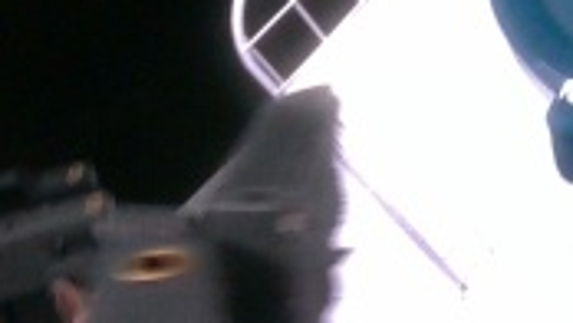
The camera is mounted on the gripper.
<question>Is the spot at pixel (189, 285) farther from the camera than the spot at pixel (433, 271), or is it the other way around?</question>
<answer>The spot at pixel (433, 271)</answer>
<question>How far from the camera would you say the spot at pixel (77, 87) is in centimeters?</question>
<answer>113.0 cm</answer>
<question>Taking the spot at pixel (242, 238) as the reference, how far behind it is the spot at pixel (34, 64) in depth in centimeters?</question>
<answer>101.7 cm</answer>
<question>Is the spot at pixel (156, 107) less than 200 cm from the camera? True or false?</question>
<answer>True</answer>
